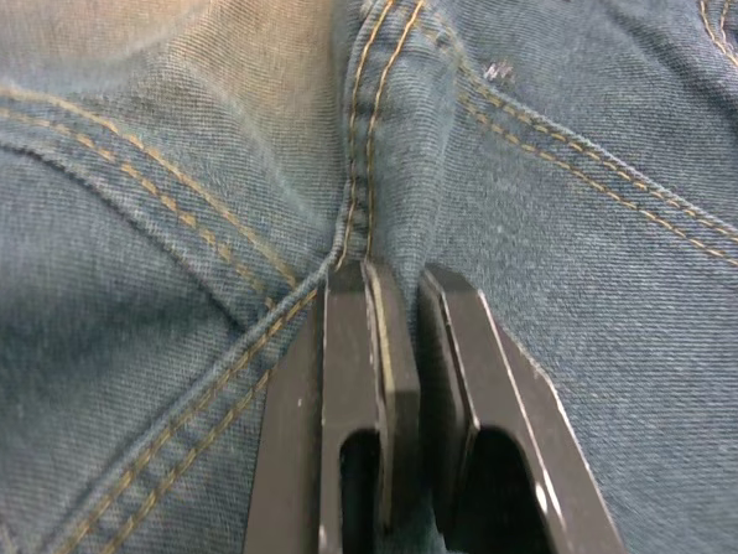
Q: Is the spot at pixel (729, 83) farther from the camera than the spot at pixel (147, 96), or is it the other way around? Reply in plain English.
A: The spot at pixel (729, 83), by depth.
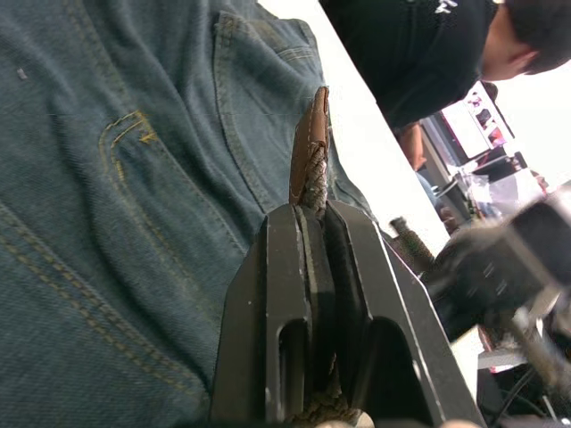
Q: Is the spot at pixel (490, 239) farther from the camera than the spot at pixel (307, 225), or is it the other way around? Reply in plain English.
A: The spot at pixel (490, 239), by depth.
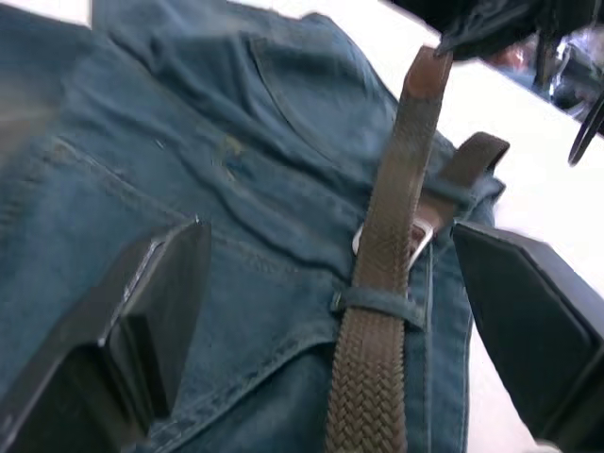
Q: Is the spot at pixel (160, 308) farther from the camera than the spot at pixel (283, 268), or is it the other way around? Reply in plain English.
A: The spot at pixel (283, 268), by depth.
